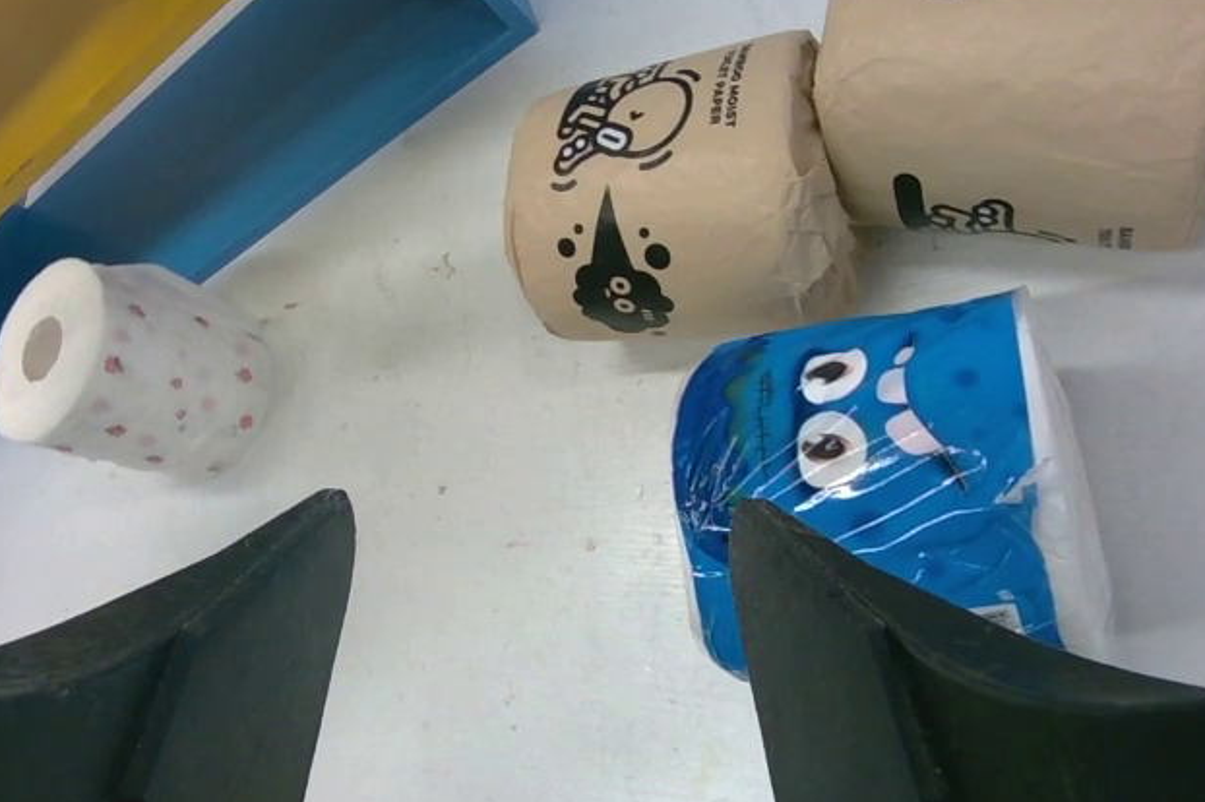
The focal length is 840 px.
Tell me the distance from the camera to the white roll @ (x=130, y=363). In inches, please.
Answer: ~17.7 inches
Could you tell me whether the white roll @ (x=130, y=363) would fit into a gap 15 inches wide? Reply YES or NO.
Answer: YES
